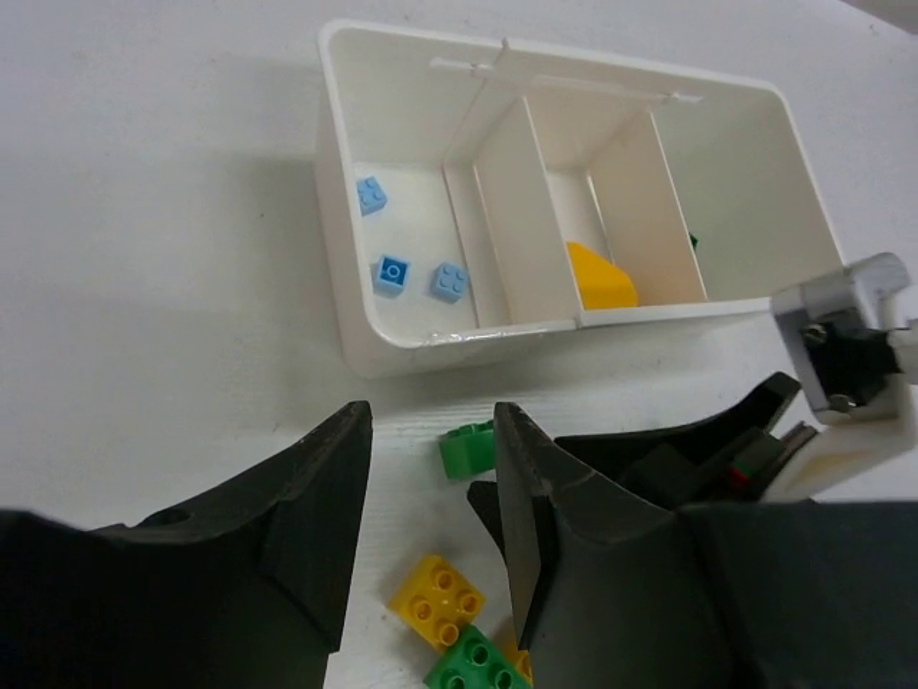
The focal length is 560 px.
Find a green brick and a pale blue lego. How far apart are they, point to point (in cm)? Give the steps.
Green brick: at (466, 448), depth: about 26.7 cm
Pale blue lego: at (451, 279), depth: about 31.0 cm
Difference across the image: about 8.6 cm
Depth difference = 31.0 - 26.7 = 4.3 cm
Total distance = sqrt(difference across the image^2 + depth difference^2) = sqrt(8.6^2 + 4.3^2) = 9.6 cm
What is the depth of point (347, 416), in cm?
12.9
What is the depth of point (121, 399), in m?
0.242
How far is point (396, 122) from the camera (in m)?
0.292
